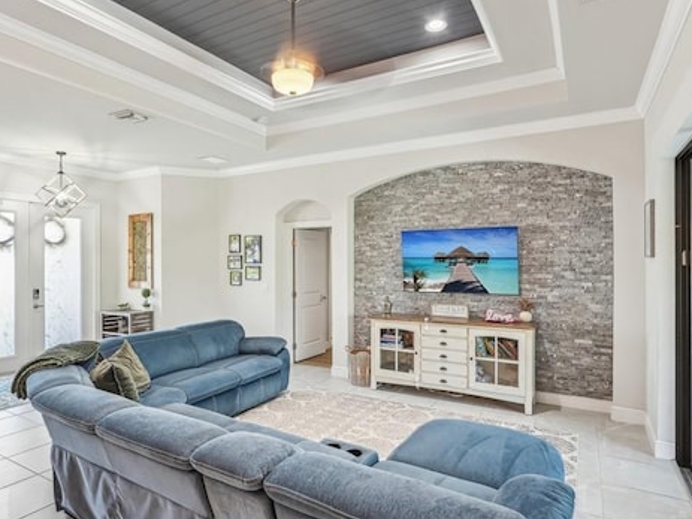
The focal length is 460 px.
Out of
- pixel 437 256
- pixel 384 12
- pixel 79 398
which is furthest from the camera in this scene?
pixel 437 256

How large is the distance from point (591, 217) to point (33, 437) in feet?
17.9

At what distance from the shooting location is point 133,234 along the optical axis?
22.5 ft

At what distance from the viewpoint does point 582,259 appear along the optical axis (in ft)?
15.1

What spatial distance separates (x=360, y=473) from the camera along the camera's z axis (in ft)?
4.86

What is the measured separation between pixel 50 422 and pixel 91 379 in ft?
2.12

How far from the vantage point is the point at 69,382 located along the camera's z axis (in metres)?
2.69

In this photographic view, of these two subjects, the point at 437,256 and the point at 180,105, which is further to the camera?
the point at 437,256

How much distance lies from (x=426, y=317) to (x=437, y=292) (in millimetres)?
350

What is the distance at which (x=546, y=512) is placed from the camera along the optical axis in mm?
1429

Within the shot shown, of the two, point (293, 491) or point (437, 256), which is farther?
point (437, 256)

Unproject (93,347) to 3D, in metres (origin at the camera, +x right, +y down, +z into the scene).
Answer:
(-2.02, 0.71, 3.56)

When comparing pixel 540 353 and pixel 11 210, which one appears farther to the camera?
pixel 11 210

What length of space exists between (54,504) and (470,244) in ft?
14.1

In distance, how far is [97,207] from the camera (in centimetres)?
682

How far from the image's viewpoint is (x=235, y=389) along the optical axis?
13.9ft

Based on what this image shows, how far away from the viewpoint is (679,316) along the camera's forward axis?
335 centimetres

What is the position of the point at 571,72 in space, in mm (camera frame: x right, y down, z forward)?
(1639, -1360, 3411)

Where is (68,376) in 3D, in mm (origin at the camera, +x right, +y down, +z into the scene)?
(-1741, 729, 2778)

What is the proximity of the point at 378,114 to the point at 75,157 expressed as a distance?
409cm

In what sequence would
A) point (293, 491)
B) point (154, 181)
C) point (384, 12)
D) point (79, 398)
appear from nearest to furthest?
point (293, 491) < point (79, 398) < point (384, 12) < point (154, 181)

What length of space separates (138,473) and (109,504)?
459mm

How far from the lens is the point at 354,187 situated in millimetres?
5737
